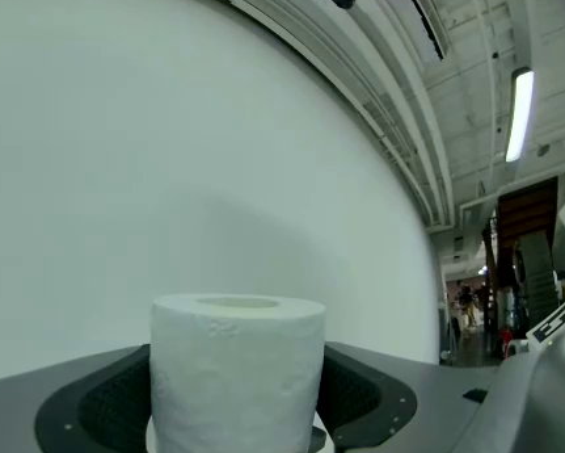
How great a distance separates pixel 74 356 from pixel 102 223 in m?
0.16

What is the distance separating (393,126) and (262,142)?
63.40 inches

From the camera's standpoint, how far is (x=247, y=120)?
46.1cm

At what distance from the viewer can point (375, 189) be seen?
1.13m

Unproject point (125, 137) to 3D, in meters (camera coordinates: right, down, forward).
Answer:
(-0.225, -0.145, 0.229)

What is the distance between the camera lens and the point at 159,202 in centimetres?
24.0

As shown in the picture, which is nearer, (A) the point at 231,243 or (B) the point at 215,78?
(A) the point at 231,243

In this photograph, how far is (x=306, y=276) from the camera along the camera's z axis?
426 millimetres

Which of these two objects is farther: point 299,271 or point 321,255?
point 321,255

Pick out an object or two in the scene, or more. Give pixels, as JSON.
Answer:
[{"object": "roll", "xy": [236, 406]}]

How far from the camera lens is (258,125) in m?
0.49

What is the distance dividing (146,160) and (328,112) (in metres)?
1.02

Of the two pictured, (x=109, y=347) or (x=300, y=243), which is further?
(x=300, y=243)

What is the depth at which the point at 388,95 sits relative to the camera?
1259mm

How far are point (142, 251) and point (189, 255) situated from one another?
2.57 inches

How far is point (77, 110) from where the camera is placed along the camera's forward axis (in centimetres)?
18.0

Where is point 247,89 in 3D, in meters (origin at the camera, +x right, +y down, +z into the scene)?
(-0.084, -0.398, 0.521)

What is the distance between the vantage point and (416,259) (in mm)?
1627
